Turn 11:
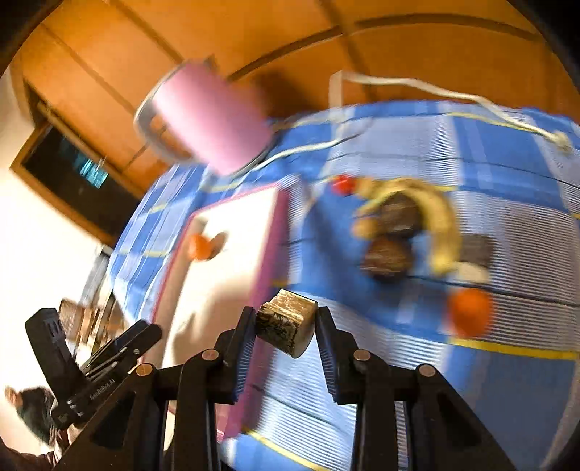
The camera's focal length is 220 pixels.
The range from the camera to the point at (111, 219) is 227.8 cm.
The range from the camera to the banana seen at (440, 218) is 15.8 cm.
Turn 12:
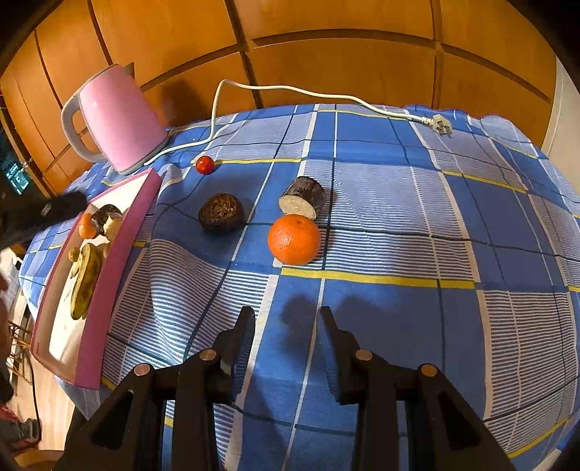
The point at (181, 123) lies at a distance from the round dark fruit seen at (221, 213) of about 45.8 cm.
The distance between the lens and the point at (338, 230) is 18.8 cm.
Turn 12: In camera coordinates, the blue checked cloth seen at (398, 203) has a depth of 19.4 cm.
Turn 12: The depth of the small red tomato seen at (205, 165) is 26.5 cm.
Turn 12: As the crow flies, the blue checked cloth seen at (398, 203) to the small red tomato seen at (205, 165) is 23.7 cm.
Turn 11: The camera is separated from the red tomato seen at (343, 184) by 23.7 cm.
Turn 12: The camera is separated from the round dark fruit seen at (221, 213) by 19.6 cm.
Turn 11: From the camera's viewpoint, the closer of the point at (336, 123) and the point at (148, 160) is the point at (336, 123).
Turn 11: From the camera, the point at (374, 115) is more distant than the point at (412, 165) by 7.5 cm.
